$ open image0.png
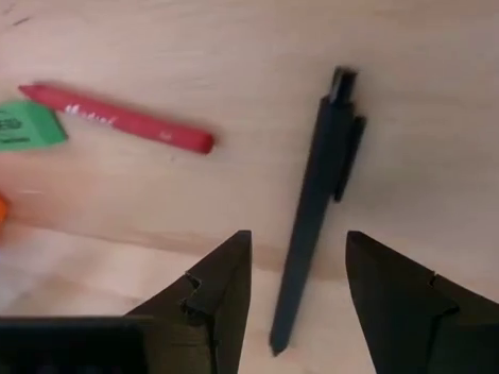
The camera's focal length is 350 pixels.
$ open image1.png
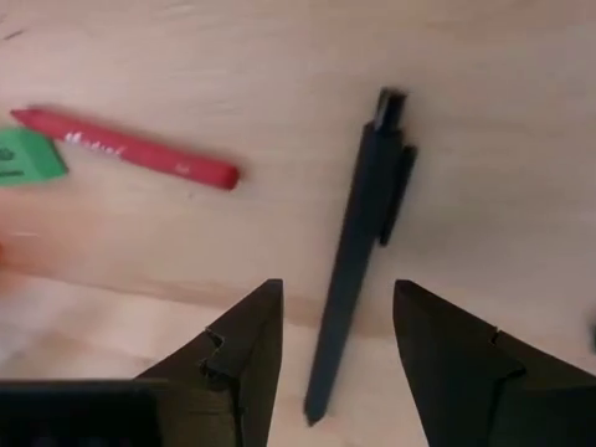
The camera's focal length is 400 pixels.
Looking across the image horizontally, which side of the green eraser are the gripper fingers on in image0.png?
Right
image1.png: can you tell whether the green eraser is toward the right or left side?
Left
